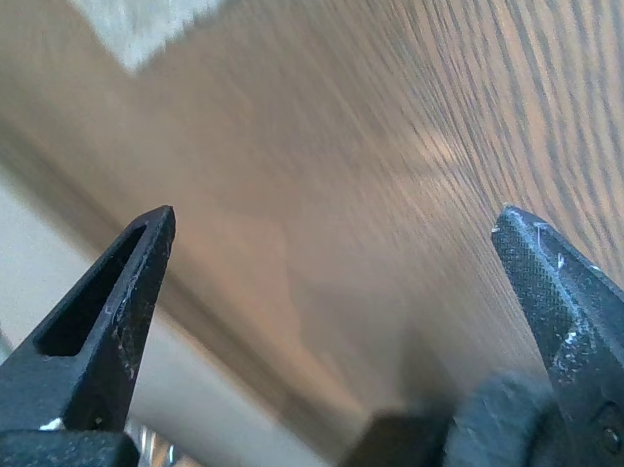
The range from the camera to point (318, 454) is 39.6 inches.
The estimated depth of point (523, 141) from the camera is 8.5 inches.
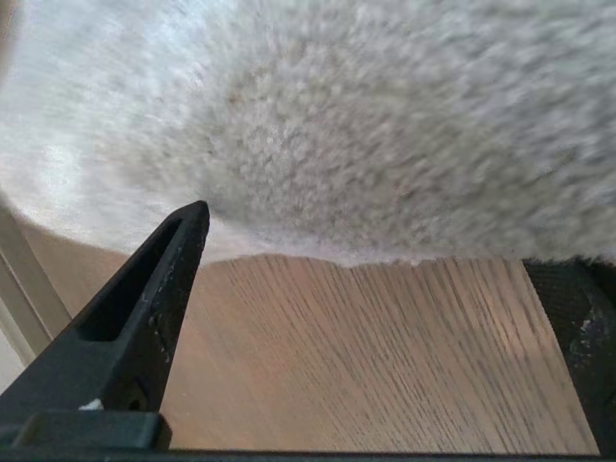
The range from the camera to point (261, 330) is 11.0 inches.
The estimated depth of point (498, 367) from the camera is 6.4 inches.
